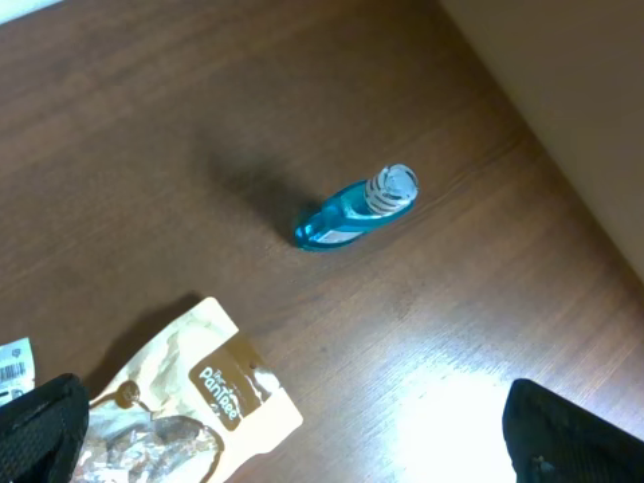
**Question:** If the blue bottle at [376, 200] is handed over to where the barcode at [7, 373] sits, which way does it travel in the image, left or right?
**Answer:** left

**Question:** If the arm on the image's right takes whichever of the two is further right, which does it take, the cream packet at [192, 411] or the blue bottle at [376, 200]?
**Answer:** the blue bottle

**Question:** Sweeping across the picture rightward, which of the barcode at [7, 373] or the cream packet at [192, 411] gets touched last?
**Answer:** the cream packet

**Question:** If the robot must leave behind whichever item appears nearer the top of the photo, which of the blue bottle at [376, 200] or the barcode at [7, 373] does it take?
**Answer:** the barcode

